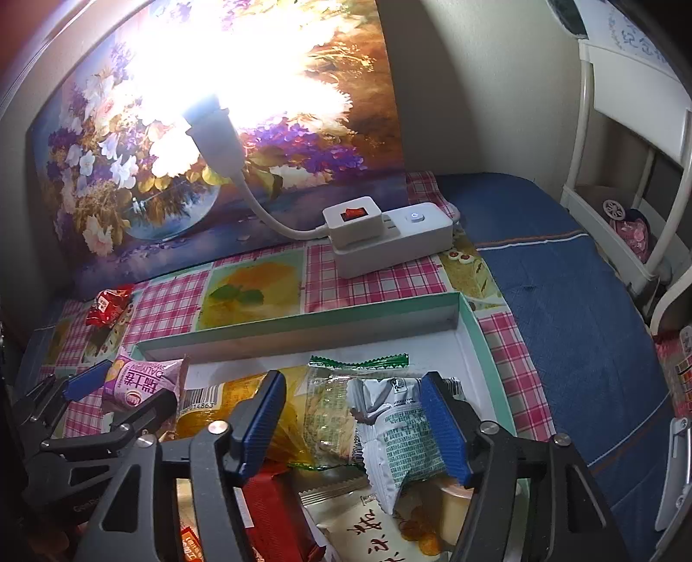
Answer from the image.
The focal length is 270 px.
Distance of the box at 303,320 from the lens? Round it. Reply in plain English. I'd say 0.19 m.
What distance is the lit gooseneck lamp from the camera at? Round it. Reply in plain English. The depth is 0.22 m.
Given point 242,248 and point 444,316, return the one closer to the camera. Reply in plain English. Looks like point 444,316.
distance point 127,293 and point 256,218
Round it. Reply in plain English. Estimated: 0.21 m.
